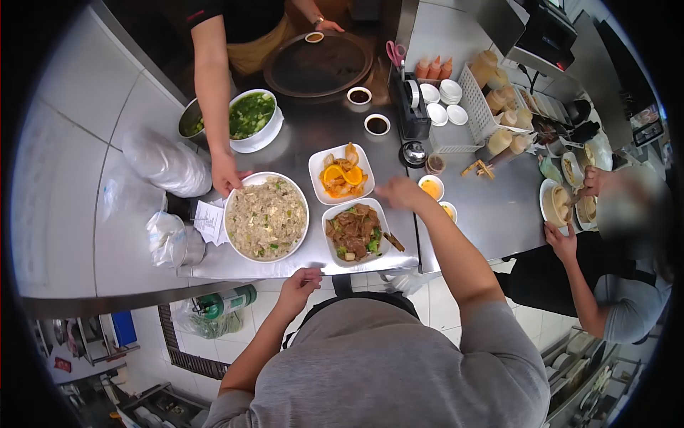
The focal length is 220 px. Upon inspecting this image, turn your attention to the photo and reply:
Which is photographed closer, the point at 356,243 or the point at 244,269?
the point at 356,243

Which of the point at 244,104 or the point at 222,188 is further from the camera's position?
the point at 244,104

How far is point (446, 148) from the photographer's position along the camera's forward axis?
549mm

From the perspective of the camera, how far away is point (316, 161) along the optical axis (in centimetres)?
54.9

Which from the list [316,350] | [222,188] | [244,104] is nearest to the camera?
[316,350]

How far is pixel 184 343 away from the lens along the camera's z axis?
124.5cm

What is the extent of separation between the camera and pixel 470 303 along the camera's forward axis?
12.70 inches

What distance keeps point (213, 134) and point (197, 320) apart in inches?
35.70

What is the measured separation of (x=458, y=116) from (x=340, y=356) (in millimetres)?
691

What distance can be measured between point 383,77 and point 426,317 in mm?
1396

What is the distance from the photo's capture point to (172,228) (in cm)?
46.2

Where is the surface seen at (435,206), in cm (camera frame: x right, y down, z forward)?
(17.0, -2.5, 39.3)

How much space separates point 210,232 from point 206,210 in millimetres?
60

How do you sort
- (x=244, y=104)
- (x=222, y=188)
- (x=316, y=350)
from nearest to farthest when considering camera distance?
(x=316, y=350), (x=222, y=188), (x=244, y=104)

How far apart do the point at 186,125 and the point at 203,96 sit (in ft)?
0.85

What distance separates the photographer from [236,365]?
1.025 ft

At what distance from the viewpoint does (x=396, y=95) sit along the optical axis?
1.811 feet

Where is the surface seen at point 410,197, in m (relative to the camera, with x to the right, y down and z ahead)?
(0.126, -0.042, 0.412)

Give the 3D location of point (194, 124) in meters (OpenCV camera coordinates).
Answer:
(-0.549, -0.345, 0.599)

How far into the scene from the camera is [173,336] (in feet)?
4.16

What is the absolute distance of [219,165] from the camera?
43.8 centimetres

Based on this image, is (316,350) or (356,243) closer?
(316,350)

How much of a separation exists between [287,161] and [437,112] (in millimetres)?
465
